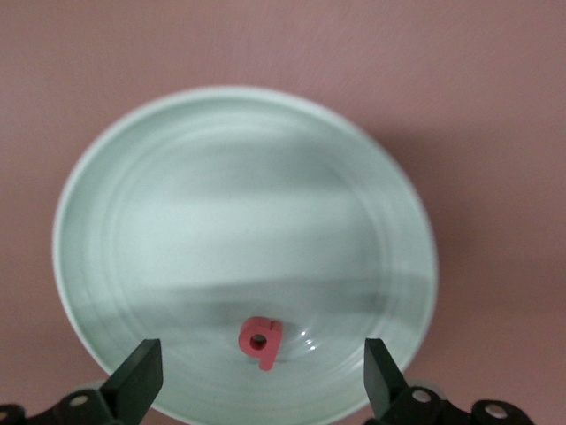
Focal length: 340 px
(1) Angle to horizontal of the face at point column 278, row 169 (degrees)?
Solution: 7°
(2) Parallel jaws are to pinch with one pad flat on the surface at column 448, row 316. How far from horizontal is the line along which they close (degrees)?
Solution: 90°
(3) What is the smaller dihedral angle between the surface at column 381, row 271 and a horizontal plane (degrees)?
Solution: 32°
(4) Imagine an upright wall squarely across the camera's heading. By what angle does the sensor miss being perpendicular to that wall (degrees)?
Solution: 17°
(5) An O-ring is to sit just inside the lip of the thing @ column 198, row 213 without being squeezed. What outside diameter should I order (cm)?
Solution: 18 cm
